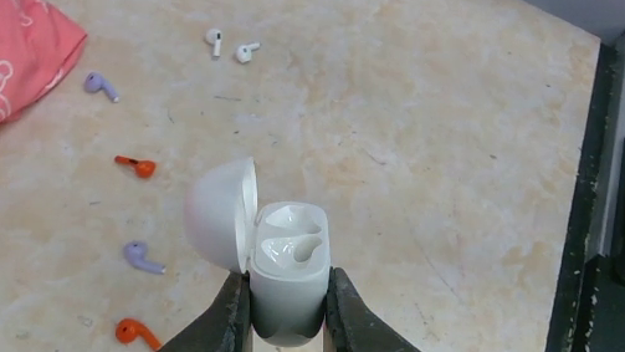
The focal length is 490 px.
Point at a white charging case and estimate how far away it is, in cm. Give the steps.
Location: (278, 243)
Endpoints: (214, 169), (322, 315)
Apparent size = √((322 − 214)² + (315 − 169)²) = 182 px
True size ≈ 4.7 cm
Depth = focal length × true size ÷ apparent size = 490 × 4.7 ÷ 182 = 12.7 cm
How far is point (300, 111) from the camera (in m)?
0.450
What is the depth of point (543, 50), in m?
0.572
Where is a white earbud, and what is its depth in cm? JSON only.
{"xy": [213, 36], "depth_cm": 46.5}
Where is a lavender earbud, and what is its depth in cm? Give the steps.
Location: (136, 251)
Endpoints: (127, 244), (158, 274)
Apparent size = √((158 − 127)² + (274 − 244)²) = 43 px
True size ≈ 3.1 cm
Depth = focal length × true size ÷ apparent size = 490 × 3.1 ÷ 43 = 35.3 cm
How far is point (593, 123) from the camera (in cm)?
53.2
